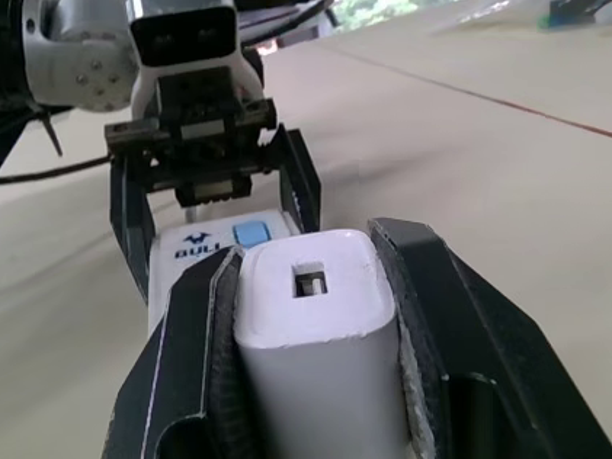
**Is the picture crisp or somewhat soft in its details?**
The picture is somewhat soft, with little fine detail.

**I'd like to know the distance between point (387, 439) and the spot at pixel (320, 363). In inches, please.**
0.6

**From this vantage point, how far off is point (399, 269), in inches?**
3.0

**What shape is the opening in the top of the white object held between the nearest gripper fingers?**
Roughly square

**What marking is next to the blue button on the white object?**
A dark logo with lettering that reads BULL

